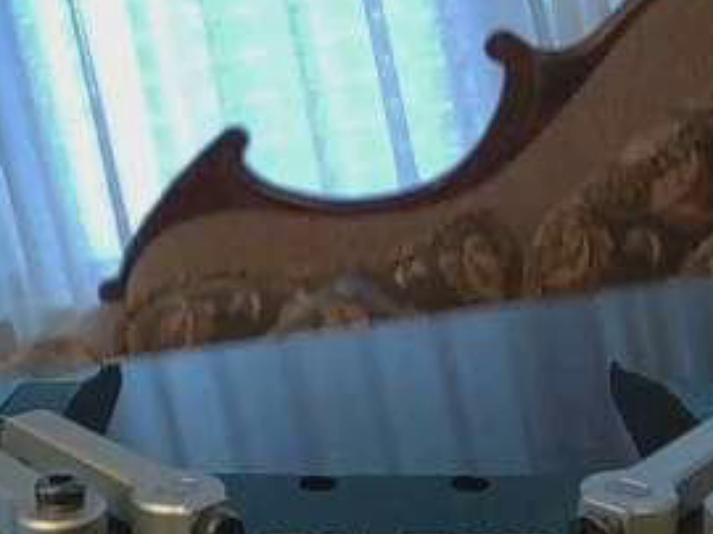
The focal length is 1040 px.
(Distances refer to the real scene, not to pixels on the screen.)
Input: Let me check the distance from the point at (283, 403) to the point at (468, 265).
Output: 1.14 metres.
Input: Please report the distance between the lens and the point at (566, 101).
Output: 1.87 metres.
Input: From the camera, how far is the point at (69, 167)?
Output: 2.72 metres.
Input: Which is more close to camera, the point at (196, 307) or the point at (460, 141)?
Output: The point at (196, 307).
